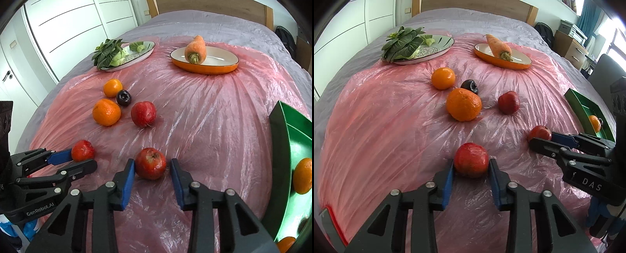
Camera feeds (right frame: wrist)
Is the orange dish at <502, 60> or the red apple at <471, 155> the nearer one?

The red apple

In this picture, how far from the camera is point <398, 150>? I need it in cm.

~10.8 centimetres

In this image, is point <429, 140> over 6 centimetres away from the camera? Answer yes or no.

Yes

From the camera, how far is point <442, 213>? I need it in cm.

~8.6 centimetres

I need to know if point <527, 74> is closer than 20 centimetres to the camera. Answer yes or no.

No

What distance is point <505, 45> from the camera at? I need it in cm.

~24.2 centimetres

